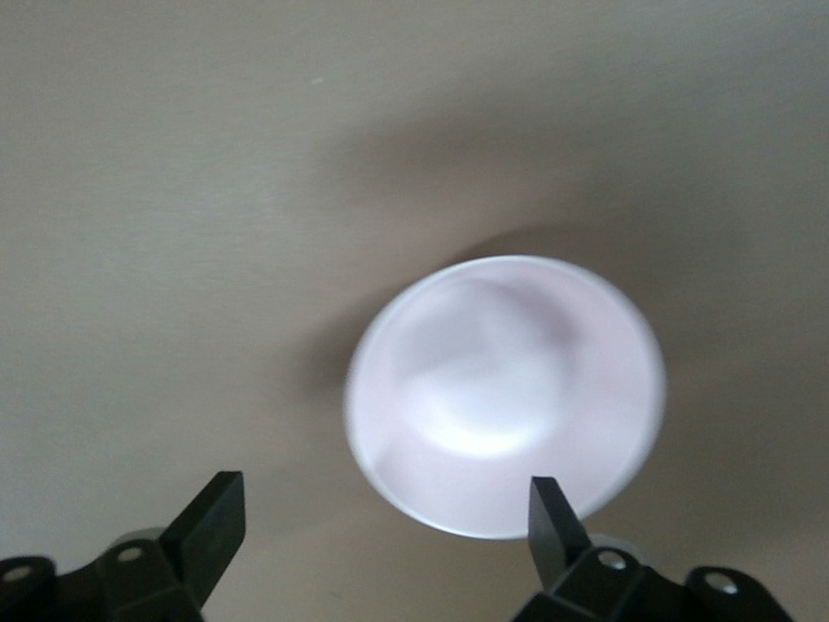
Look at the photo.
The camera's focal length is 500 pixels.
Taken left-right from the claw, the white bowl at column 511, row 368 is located five centimetres right.
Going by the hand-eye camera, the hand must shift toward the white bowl up.
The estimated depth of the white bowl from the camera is twenty-two centimetres.
